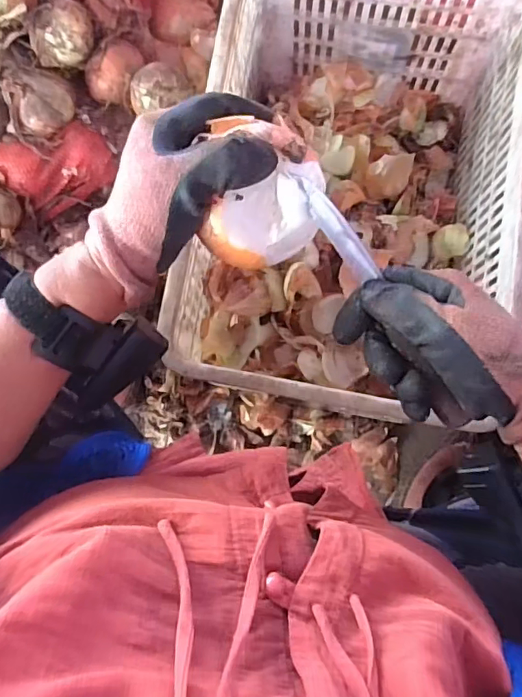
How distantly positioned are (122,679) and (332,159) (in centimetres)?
65.6

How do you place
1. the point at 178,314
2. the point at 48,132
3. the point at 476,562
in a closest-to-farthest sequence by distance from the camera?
the point at 476,562 → the point at 178,314 → the point at 48,132

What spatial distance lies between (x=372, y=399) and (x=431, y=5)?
49.3 cm

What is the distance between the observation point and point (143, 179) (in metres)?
0.29

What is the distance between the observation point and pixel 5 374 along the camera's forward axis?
1.014 ft

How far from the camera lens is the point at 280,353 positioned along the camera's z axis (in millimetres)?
701

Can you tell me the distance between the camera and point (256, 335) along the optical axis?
66.7cm

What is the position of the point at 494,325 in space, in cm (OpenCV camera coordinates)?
(13.3, -1.3, 29.2)

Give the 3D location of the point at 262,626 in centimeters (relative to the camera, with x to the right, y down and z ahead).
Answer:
(0.0, 12.9, 24.1)

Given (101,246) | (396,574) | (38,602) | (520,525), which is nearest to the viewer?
(38,602)

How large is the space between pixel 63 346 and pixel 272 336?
379 mm

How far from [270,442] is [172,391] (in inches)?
6.65

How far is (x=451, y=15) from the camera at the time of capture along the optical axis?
623mm

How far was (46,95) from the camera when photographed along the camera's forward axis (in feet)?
2.12

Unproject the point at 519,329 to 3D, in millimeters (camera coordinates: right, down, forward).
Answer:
(149, -11, 295)

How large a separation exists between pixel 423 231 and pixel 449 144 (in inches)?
7.99

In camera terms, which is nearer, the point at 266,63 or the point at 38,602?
the point at 38,602

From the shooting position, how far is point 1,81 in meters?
0.63

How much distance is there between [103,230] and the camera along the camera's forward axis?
0.30 m

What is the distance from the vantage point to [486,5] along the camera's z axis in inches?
23.74

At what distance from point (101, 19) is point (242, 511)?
66.2cm

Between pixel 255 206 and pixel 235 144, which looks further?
pixel 255 206

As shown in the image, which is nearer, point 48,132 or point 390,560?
point 390,560
